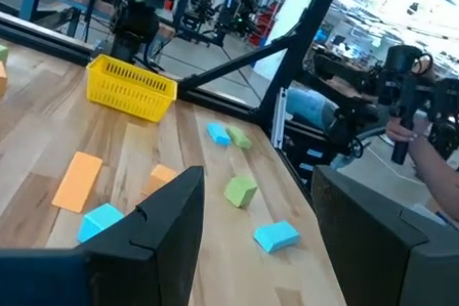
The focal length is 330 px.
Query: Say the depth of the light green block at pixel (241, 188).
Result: ~46 cm.
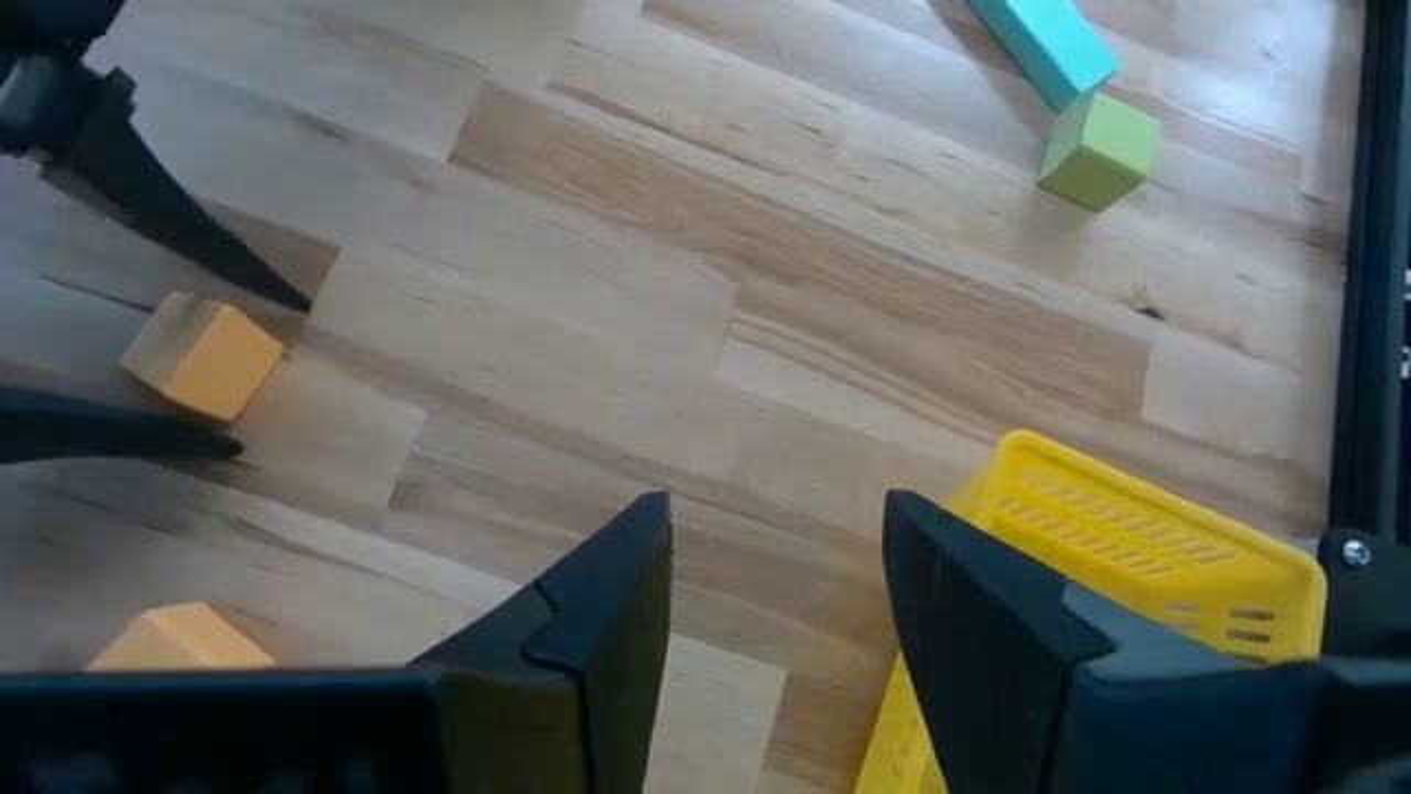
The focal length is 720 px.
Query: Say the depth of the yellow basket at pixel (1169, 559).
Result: ~25 cm.
